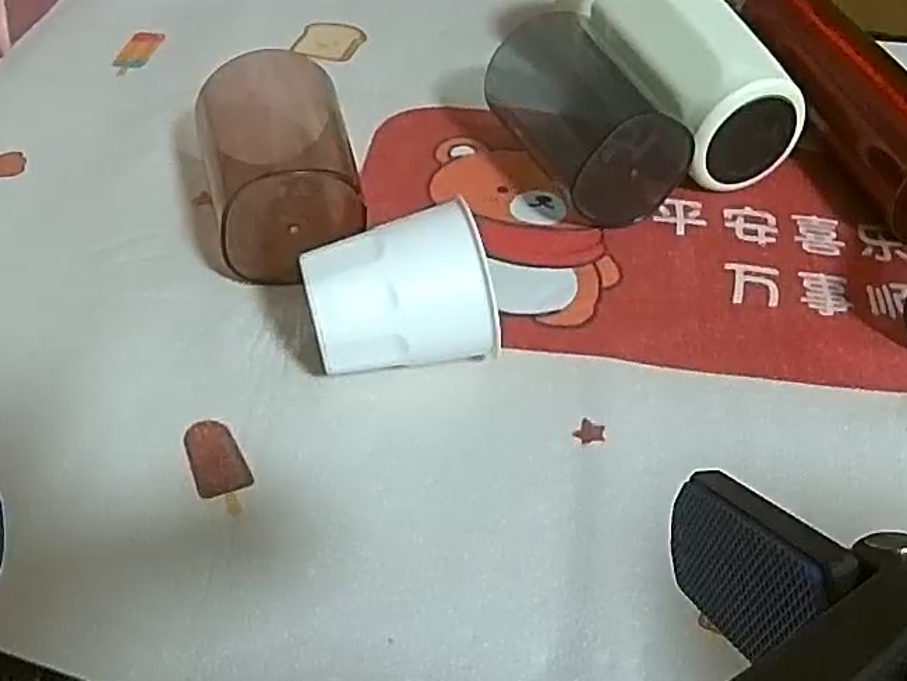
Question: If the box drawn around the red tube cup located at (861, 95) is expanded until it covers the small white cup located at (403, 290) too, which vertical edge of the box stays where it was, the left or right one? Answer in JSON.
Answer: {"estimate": "right"}

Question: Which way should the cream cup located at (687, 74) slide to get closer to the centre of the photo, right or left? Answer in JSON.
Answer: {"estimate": "left"}

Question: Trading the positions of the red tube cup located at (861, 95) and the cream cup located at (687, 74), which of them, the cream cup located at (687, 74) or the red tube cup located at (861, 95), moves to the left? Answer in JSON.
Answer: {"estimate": "the red tube cup"}

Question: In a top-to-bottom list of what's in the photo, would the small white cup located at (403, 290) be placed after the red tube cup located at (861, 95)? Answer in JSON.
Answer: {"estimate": "yes"}

